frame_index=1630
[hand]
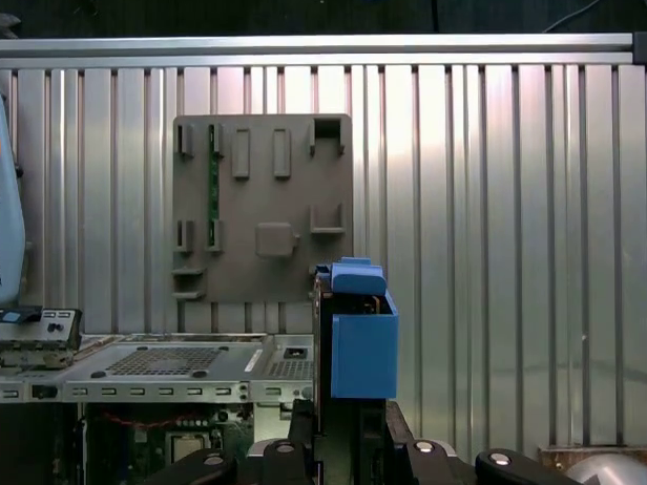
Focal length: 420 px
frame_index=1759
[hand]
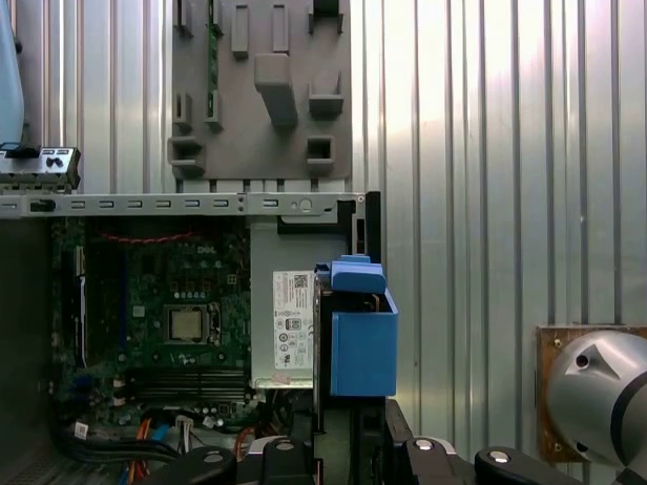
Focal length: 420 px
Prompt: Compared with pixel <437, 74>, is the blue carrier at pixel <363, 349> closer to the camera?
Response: yes

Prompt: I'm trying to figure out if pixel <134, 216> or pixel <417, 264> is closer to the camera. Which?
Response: Pixel <134, 216> is the nearer one.

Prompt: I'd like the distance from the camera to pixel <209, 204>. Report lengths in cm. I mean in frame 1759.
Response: About 31.3 centimetres.

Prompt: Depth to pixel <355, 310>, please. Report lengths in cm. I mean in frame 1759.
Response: Its depth is about 12.7 centimetres.

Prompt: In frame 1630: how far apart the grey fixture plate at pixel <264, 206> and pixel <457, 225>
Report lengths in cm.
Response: About 22.6 centimetres, straight-line.

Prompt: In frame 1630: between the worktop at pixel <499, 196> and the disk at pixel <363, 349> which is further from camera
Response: The worktop lies farther out.

